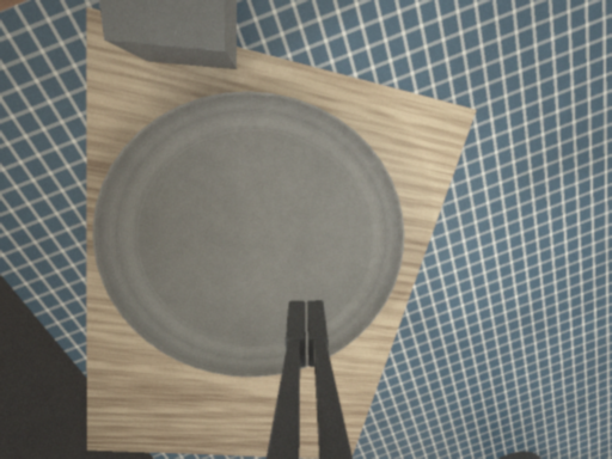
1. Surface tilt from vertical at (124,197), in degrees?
65 degrees
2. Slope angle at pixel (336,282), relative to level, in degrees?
0 degrees
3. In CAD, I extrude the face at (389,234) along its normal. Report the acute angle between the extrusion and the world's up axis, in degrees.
31 degrees
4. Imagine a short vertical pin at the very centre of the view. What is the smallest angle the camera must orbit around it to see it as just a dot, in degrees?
20 degrees
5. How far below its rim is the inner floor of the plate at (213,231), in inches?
0.6 inches
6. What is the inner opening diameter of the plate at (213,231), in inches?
8.9 inches
